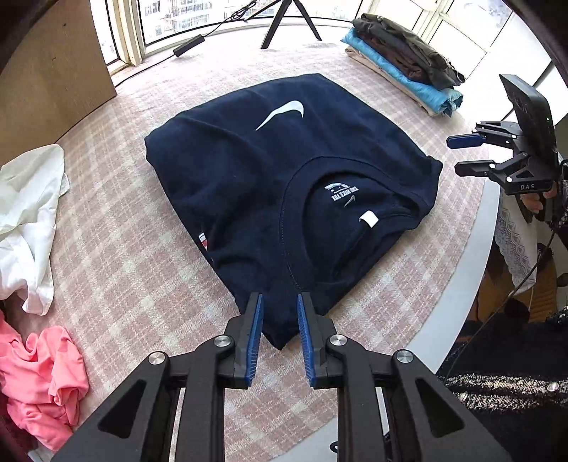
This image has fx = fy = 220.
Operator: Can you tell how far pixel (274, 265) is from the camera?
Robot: 0.178 m
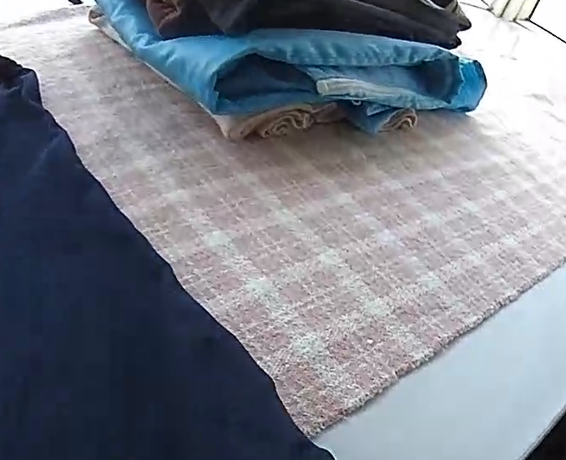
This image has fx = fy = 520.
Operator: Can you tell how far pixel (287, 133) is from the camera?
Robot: 0.383 m
